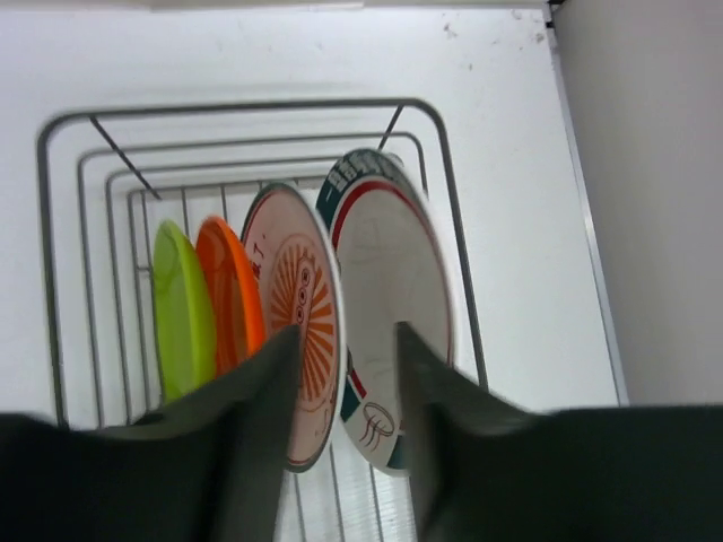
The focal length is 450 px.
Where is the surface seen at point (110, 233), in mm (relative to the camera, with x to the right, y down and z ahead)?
(-204, -33, 357)

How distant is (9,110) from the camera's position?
35.2 cm

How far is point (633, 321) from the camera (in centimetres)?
45.4

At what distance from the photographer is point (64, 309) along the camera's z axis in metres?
0.34

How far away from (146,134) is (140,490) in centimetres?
37.4

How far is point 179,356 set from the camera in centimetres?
26.4

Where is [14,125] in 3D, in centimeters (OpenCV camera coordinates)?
(-27.8, -11.8, 35.1)

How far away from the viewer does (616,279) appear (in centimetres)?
46.3

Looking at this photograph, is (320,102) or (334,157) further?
(334,157)

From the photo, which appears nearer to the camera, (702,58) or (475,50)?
(702,58)

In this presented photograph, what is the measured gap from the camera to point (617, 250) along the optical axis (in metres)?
0.47

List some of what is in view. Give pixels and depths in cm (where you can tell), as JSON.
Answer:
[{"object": "patterned plate", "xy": [321, 308]}, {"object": "round lime green plate", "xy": [181, 311], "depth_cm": 24.6}, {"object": "ringed plate", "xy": [390, 271]}, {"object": "rack", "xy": [68, 123]}]

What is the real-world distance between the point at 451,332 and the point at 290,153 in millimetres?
255

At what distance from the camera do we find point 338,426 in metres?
0.38

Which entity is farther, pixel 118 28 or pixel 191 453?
pixel 118 28

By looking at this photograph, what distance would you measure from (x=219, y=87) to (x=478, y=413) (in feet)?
1.29

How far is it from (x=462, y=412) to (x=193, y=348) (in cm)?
17.4

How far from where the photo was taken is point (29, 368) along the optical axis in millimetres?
335
